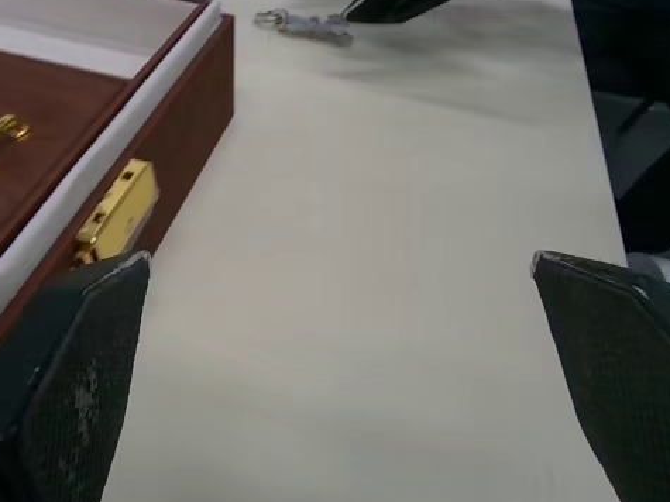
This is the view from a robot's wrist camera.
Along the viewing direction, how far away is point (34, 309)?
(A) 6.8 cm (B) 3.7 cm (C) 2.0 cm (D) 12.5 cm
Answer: (A) 6.8 cm
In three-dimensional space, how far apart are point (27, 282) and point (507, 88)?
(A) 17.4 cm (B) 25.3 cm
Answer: (B) 25.3 cm
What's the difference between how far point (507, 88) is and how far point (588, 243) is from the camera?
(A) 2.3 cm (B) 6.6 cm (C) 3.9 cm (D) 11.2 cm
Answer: (B) 6.6 cm
